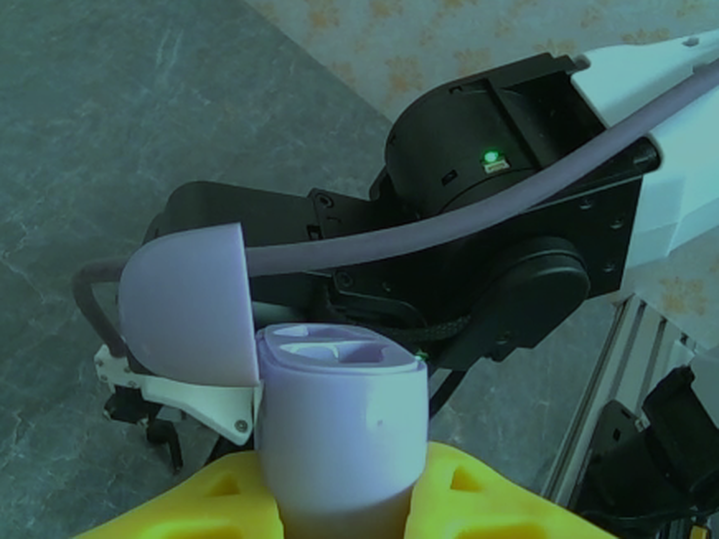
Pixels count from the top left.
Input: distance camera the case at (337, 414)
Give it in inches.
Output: 2.9
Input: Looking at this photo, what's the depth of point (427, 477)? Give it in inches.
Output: 3.2
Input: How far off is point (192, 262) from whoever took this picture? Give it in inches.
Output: 3.1
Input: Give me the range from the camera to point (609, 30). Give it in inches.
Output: 27.0
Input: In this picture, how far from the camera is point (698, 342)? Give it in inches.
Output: 30.5
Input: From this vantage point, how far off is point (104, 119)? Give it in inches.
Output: 21.6
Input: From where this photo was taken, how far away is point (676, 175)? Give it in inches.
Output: 7.5
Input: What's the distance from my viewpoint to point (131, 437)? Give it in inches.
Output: 14.8
